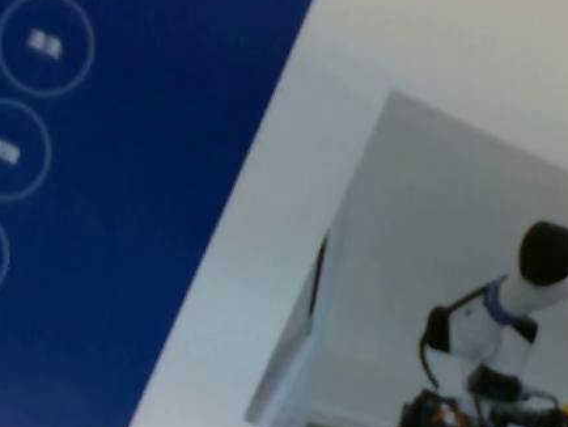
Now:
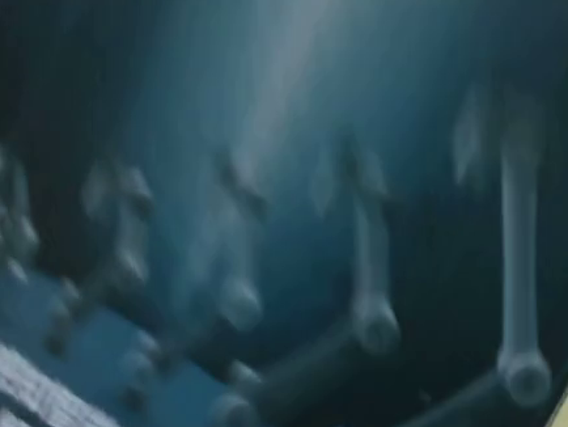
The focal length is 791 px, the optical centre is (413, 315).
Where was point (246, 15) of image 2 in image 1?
out of view
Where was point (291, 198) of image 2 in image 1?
out of view
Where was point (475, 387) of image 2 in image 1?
out of view
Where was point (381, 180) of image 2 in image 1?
out of view
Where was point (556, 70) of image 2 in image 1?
out of view
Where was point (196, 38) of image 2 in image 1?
out of view
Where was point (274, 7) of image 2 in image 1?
out of view
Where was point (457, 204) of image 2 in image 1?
out of view
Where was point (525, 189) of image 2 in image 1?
out of view
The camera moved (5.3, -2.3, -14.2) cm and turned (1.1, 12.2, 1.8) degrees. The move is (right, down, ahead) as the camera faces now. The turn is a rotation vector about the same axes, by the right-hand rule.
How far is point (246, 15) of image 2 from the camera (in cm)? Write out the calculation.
In image 1: out of view, so can't triangulate
Depth ≈ 25.5 cm
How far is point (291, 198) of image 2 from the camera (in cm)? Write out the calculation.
In image 1: out of view, so can't triangulate
Depth ≈ 26.4 cm
